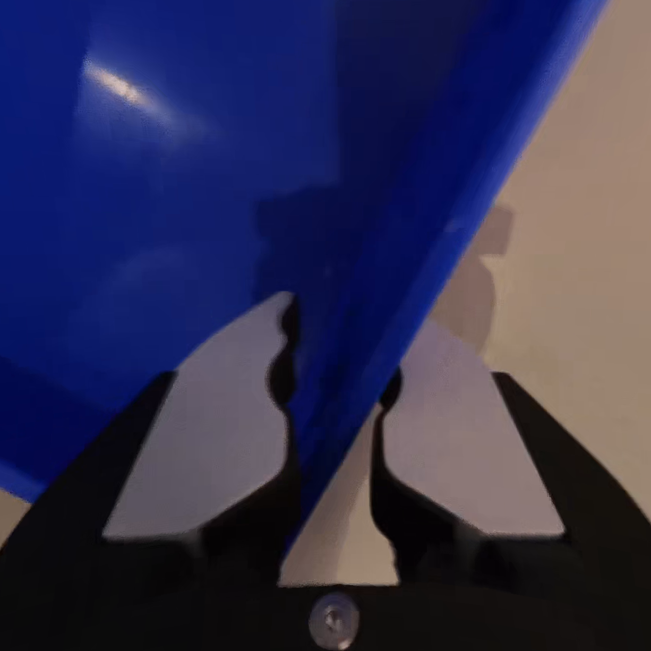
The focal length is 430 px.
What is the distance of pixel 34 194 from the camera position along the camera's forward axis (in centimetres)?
19.4

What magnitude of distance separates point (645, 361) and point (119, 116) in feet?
0.764

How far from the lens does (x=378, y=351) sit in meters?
0.090

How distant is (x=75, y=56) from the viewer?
168mm

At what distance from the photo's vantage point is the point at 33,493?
0.195 metres

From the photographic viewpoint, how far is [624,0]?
0.420ft

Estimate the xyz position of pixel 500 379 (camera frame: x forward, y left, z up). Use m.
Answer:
(0.092, -0.039, -0.012)

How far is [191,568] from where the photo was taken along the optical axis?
6.5 cm

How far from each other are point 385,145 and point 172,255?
10.3 centimetres

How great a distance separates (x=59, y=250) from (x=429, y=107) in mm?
173

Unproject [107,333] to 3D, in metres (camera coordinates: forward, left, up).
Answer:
(0.215, 0.106, -0.004)

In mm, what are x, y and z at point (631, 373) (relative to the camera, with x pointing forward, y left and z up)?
(171, -126, -19)

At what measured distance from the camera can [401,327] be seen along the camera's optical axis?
86mm

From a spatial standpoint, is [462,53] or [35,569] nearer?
[35,569]

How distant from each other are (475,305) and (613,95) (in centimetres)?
8.4

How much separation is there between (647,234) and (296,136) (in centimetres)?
13.4

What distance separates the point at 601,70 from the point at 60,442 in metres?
0.269

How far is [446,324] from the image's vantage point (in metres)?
0.180

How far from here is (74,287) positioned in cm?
20.9
